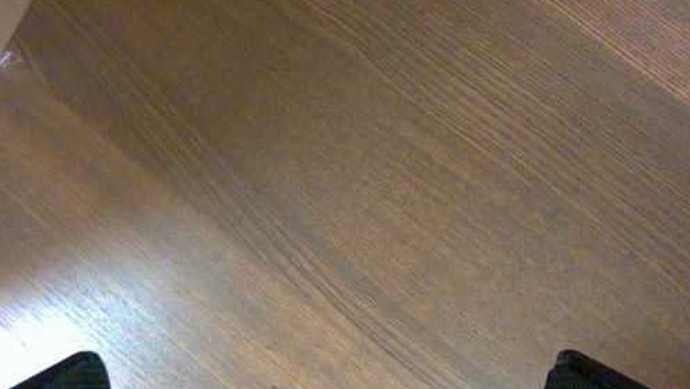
distance from camera to pixel (590, 263) (inches)	12.7
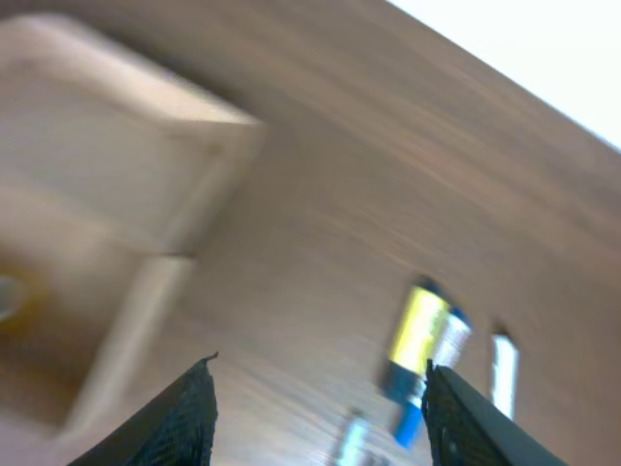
distance from camera to pixel (347, 158) (inches)	16.6
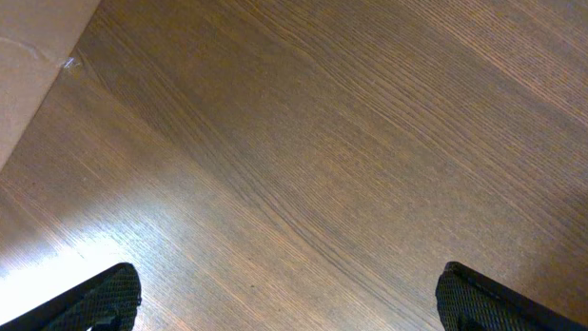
distance from camera to pixel (22, 21) (inches)	13.2
